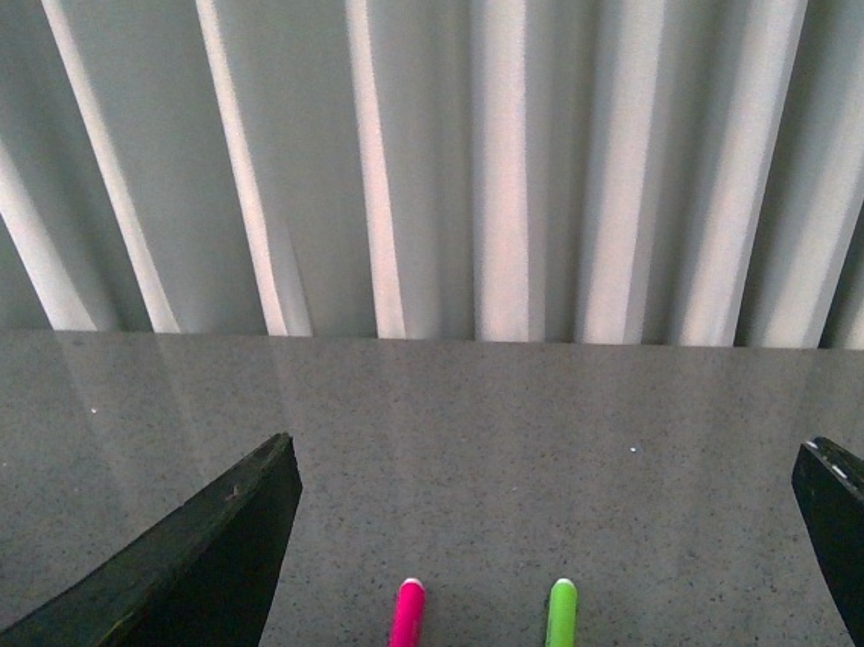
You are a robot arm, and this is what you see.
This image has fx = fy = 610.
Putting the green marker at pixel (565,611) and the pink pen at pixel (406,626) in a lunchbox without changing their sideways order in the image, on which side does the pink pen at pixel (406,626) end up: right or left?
left
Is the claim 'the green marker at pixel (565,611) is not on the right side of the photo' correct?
no
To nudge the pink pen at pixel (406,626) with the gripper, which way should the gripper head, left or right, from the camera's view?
left
